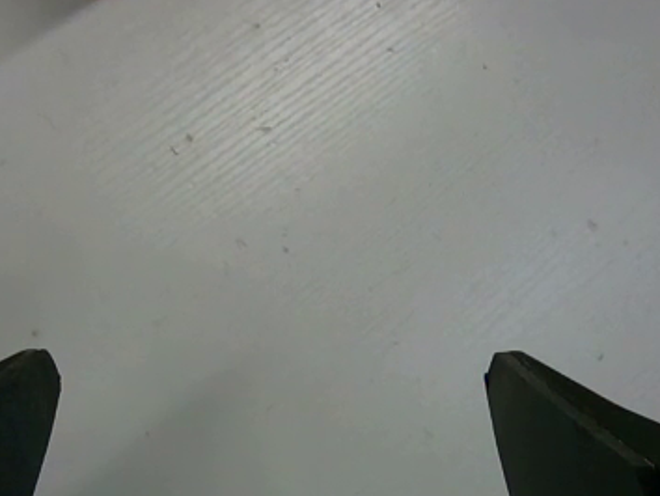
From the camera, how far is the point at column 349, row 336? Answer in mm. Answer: 303
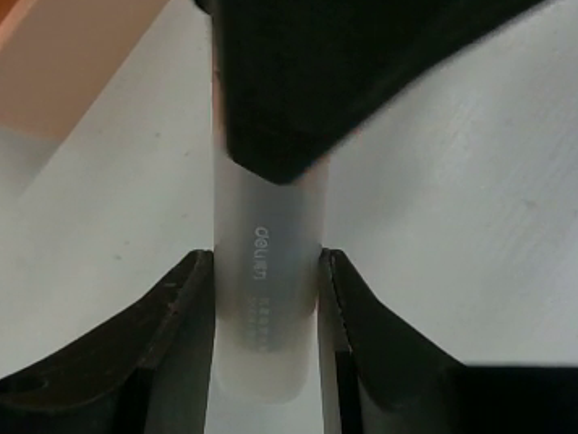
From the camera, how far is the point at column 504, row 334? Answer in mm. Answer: 280
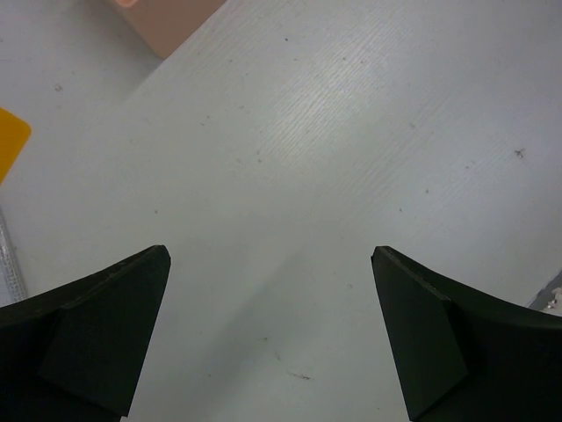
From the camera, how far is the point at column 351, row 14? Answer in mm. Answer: 301
